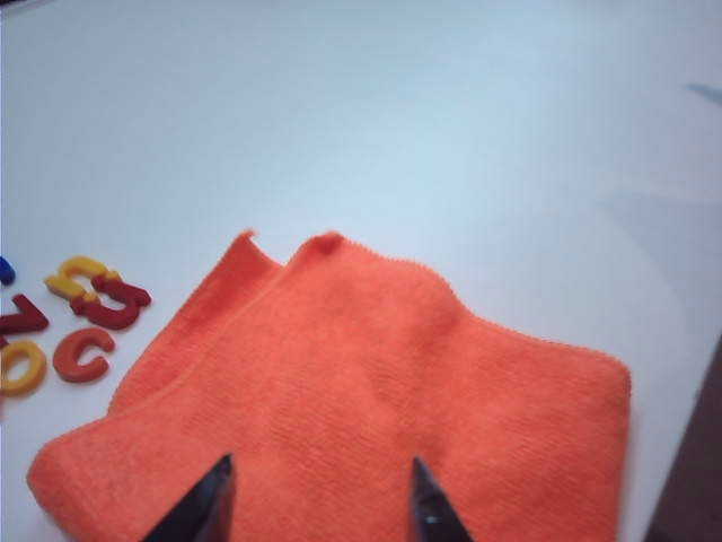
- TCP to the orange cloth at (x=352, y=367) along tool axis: 90 millimeters
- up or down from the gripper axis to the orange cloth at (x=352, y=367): down
